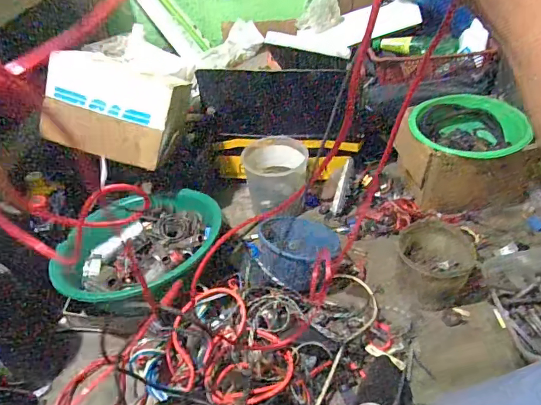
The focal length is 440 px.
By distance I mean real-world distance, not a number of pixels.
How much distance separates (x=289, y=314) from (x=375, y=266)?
245 mm

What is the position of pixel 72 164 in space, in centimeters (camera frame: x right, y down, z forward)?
(-44.0, -8.4, 97.8)

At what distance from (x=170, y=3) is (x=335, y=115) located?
54.2 centimetres

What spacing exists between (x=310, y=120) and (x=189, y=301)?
1.888 feet

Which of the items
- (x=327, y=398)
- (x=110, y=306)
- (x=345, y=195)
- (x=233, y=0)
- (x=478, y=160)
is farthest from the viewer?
(x=233, y=0)

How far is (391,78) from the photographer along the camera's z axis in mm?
1168

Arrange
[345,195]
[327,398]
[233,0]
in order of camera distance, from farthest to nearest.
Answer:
[233,0] > [345,195] > [327,398]

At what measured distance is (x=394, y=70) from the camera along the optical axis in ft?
3.794

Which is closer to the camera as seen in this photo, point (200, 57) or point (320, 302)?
point (320, 302)

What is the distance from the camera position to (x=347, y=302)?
922 mm

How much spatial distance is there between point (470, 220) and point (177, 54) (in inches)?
35.90

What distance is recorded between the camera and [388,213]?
42.01 inches

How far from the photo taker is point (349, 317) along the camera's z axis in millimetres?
889

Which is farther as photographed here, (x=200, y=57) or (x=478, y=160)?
(x=200, y=57)

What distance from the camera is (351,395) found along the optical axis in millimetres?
776

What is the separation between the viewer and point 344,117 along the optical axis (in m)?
1.123

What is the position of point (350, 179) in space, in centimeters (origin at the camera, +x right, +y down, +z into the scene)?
(20.4, -5.8, 112.4)

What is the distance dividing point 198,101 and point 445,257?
699 mm

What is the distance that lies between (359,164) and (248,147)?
29.1 cm

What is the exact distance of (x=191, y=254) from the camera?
850mm

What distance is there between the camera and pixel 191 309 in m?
0.833

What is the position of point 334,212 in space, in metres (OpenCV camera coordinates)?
(0.161, 0.024, 1.103)

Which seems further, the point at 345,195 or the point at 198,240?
the point at 345,195
